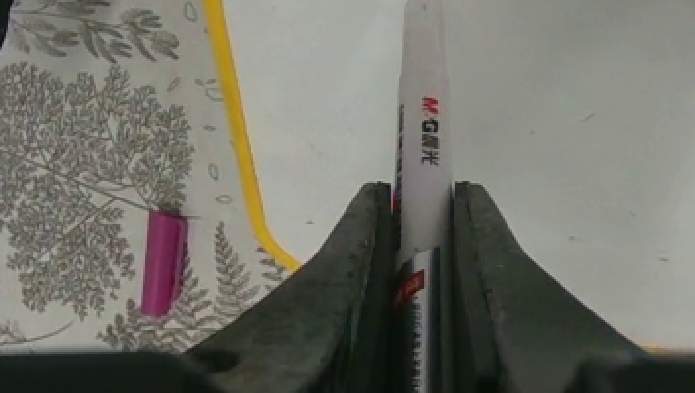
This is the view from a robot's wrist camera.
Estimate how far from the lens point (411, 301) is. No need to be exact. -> 114 millimetres
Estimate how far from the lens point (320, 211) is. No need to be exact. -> 292 millimetres
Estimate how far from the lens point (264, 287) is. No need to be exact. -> 351 millimetres
